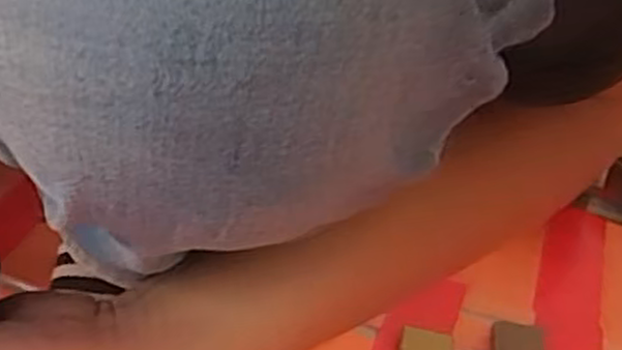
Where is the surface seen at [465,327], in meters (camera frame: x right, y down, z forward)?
(0.102, 0.101, 0.522)

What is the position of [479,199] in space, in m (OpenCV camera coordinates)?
(0.068, 0.010, 0.324)

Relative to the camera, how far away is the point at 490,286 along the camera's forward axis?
1.803 feet

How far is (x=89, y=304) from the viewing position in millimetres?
313

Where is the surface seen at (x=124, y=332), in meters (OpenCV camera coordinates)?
(-0.071, 0.060, 0.296)

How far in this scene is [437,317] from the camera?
523 millimetres

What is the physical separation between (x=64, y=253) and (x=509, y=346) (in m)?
0.284

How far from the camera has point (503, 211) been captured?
32.2cm

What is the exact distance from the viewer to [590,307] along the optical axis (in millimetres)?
566

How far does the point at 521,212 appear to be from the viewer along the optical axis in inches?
12.73

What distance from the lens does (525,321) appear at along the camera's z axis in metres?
0.527

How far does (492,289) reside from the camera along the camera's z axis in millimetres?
547

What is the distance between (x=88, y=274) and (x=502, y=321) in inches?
10.58

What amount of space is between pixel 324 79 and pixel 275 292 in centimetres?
12.3

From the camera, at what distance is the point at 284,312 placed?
1.068ft
